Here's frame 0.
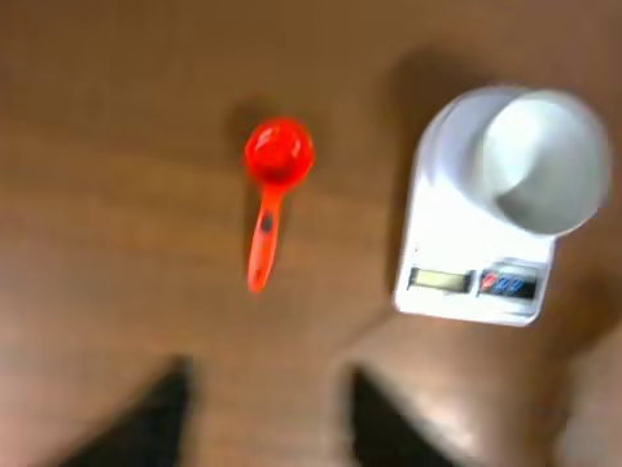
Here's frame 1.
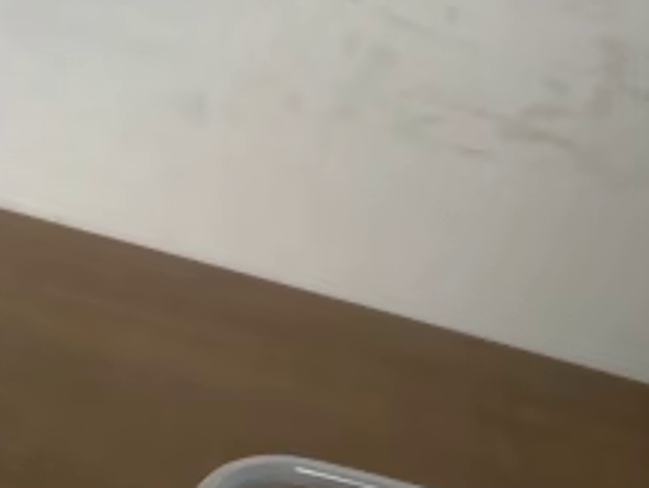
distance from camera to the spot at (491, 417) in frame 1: 55.0 cm
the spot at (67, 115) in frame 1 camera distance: 61.2 cm
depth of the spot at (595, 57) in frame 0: 52.5 cm
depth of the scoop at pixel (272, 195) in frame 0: 40.5 cm
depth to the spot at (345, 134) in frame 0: 43.8 cm
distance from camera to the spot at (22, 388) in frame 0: 34.6 cm
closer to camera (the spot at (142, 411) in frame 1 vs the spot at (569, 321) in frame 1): the spot at (142, 411) in frame 1
